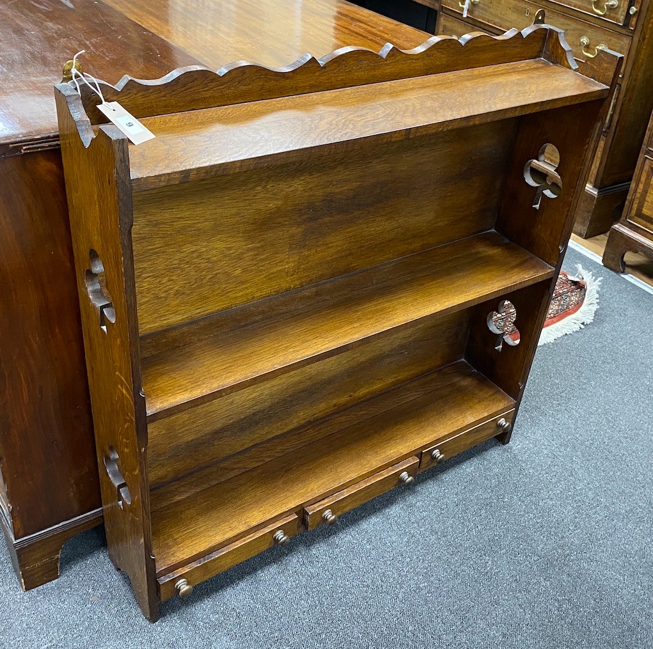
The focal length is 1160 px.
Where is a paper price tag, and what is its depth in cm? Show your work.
Pixel: (126, 122)
Opposite edges: (98, 103), (148, 140)
Apparent size = sqrt((148 - 98)**2 + (140 - 103)**2) = 62 px
Real size ~ 7.8 cm
Distance = focal length * real size / apparent size = 1160 * 7.8 / 62 = 145.9 cm
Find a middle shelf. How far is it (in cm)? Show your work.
Pixel: (327, 319)
Opposite edges: (144, 381), (536, 257)
Apparent size = sqrt((536 - 144)**2 + (381 - 257)**2) = 411 px
Real size ~ 66.9 cm
Distance = focal length * real size / apparent size = 1160 * 66.9 / 411 = 188.8 cm
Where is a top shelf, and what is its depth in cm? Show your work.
Pixel: (348, 117)
Opposite edges: (129, 153), (602, 85)
Apparent size = sqrt((602 - 129)**2 + (153 - 85)**2) = 478 px
Real size ~ 68.8 cm
Distance = focal length * real size / apparent size = 1160 * 68.8 / 478 = 167.0 cm
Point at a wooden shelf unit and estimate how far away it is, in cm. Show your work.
Pixel: (313, 281)
Opposite edges: (102, 500), (559, 34)
Apparent size = sqrt((559 - 102)**2 + (500 - 34)**2) = 653 px
Real size ~ 106.9 cm
Distance = focal length * real size / apparent size = 1160 * 106.9 / 653 = 189.9 cm
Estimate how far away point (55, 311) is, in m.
1.729
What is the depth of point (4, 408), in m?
1.763
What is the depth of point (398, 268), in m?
2.052
